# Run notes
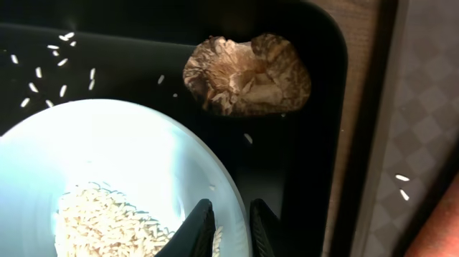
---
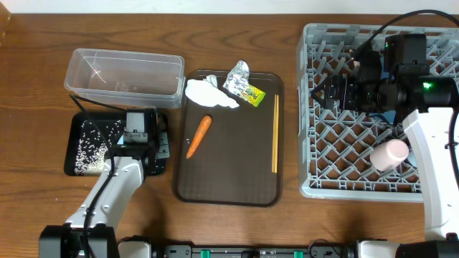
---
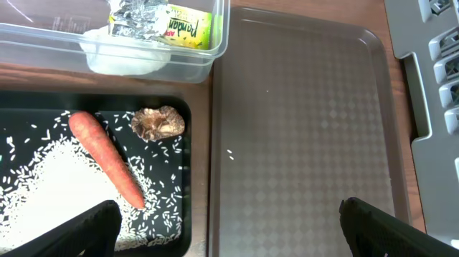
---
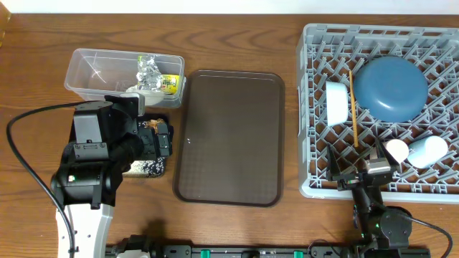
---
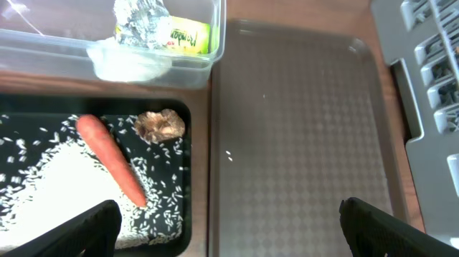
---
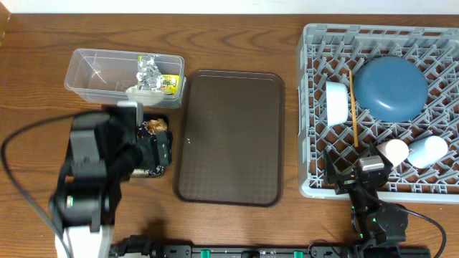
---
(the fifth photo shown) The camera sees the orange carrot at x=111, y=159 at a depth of 27.9 cm.
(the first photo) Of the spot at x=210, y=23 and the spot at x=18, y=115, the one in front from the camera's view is the spot at x=210, y=23.
